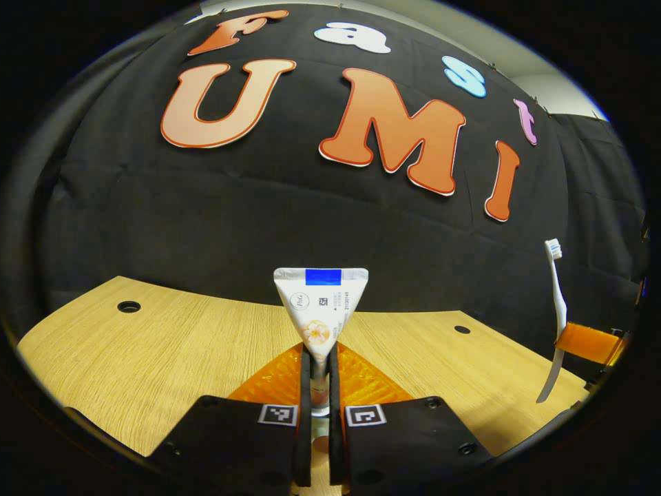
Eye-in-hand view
[request] the surface at (397, 173) vs the surface at (352, 357), which is further away
[reply] The surface at (397, 173)
[request] If I'm looking through this camera, how far away is the surface at (216, 280)? Answer in centimetres.
[reply] 51.6 centimeters
[request] Guess how far the surface at (297, 170) is from the lens. Answer in centimetres.
[reply] 47.9 centimeters
[request] Depth estimate for the surface at (303, 285), please. Answer in centimetres.
[reply] 12.6 centimeters
[request] Find the real distance, not the image one, between the surface at (190, 133) and the surface at (253, 273). Answer in centimetres.
[reply] 44.8 centimeters
[request] Is the surface at (190, 133) less than 65 centimeters from the camera?
[reply] Yes
[request] Distance of the surface at (253, 273) from the lens? Answer in centimetres.
[reply] 53.1 centimeters
